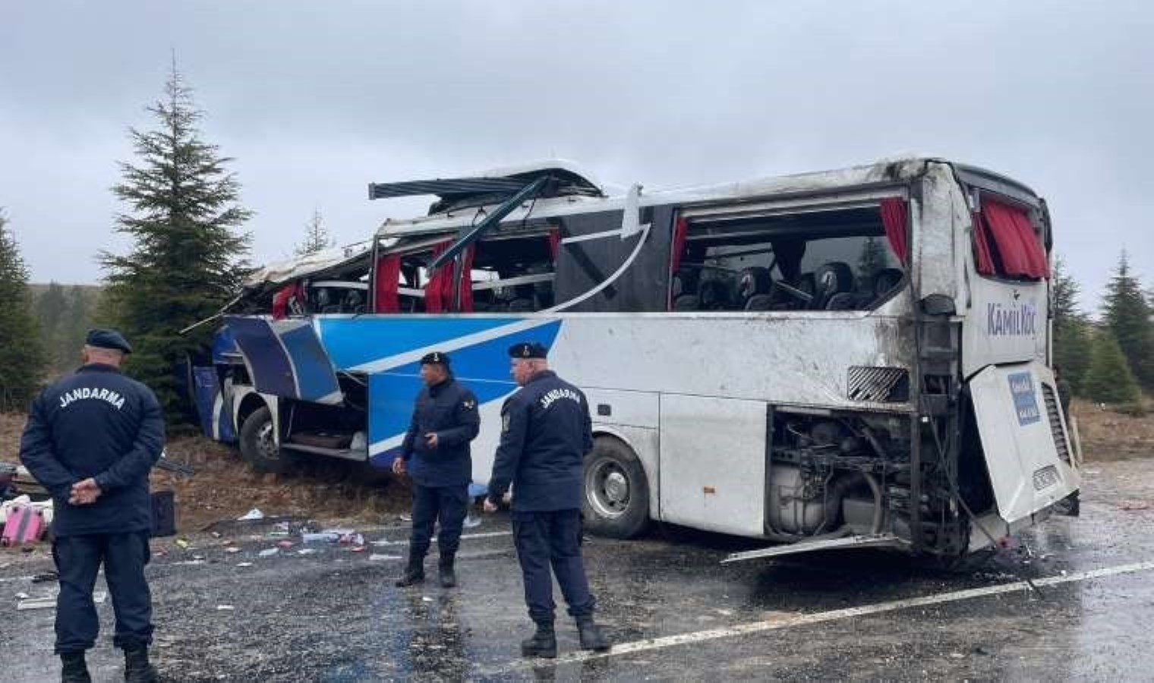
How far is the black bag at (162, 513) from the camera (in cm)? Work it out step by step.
Opposite edges: (164, 489), (164, 537)
Actual size: about 34.4 cm
Size in the image = 537 - 489 = 48 px
Focal length: about 980 px
Distance from the camera = focal length * actual size / size in the image = 980 * 34.4 / 48 = 702.3 cm
